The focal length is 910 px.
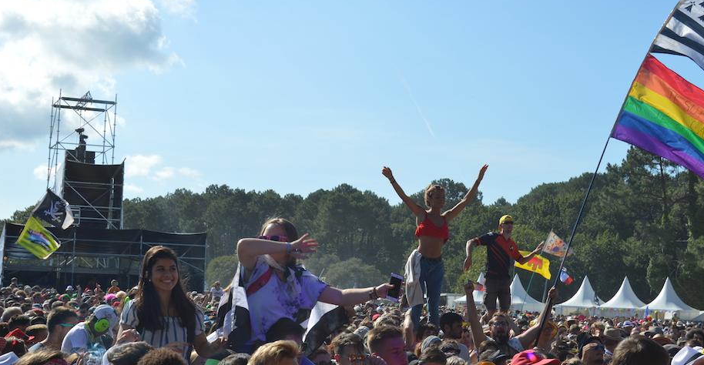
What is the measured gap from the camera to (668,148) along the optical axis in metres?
9.57

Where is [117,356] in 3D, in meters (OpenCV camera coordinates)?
(-1.18, 0.87, 4.57)

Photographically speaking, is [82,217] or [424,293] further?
[82,217]

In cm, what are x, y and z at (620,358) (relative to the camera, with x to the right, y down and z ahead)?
(131, 86, 447)

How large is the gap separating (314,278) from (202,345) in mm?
849

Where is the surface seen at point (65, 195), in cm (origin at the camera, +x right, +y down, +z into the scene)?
(-1225, 54, 3889)

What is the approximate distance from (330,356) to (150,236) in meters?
28.4

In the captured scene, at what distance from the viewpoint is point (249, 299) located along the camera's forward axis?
5688mm

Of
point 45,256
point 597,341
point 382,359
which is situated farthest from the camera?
point 45,256

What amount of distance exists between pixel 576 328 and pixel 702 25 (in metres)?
4.58

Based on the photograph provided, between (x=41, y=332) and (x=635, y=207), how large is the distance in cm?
7475

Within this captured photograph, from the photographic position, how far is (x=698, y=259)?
58.7 metres

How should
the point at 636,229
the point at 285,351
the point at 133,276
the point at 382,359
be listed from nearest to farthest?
1. the point at 285,351
2. the point at 382,359
3. the point at 133,276
4. the point at 636,229

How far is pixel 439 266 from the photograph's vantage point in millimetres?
9688

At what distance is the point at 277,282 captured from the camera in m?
5.72

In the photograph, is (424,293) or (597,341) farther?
(424,293)

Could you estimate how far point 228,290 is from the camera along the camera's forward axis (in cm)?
595

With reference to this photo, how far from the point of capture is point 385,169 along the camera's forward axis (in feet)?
29.4

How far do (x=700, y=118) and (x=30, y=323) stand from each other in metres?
7.12

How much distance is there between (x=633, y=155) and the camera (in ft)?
236

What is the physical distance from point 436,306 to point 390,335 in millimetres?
3997

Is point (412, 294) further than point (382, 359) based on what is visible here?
Yes

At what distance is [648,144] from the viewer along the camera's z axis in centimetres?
954
